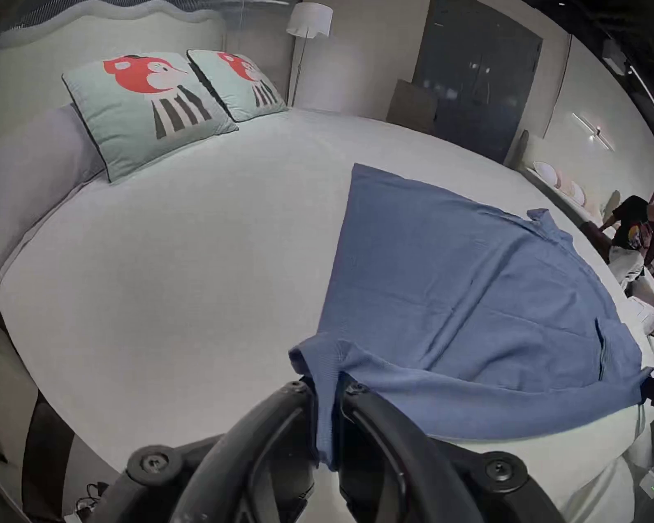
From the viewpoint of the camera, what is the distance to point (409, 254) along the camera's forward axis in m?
0.251

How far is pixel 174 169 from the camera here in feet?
1.198

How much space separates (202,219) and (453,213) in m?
0.369

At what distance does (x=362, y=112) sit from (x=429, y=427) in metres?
2.882

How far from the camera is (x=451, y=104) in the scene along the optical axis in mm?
2063

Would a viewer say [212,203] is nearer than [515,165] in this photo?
Yes

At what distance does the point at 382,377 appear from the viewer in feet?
0.448

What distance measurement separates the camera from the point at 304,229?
0.866 feet

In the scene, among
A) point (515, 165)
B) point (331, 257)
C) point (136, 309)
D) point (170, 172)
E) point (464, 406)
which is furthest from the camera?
point (515, 165)

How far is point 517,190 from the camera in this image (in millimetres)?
675

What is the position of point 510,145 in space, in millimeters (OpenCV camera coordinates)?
(2311, -1522, 2136)

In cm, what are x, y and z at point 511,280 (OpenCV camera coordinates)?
(23.3, 2.0, 23.4)

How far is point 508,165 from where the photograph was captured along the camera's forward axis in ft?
7.533

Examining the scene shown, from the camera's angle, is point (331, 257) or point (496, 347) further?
point (331, 257)

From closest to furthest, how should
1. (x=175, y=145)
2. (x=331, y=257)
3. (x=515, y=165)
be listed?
1. (x=331, y=257)
2. (x=175, y=145)
3. (x=515, y=165)

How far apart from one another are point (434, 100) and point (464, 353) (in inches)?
81.86

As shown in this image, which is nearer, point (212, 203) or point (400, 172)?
point (212, 203)

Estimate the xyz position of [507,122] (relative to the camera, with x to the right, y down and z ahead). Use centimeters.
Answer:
(218.6, -175.2, 196.8)

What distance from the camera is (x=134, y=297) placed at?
0.162 meters

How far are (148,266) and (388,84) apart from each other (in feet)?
9.387

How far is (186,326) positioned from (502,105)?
338.3 centimetres

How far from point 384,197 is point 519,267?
0.743ft

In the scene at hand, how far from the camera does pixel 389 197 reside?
0.349 m
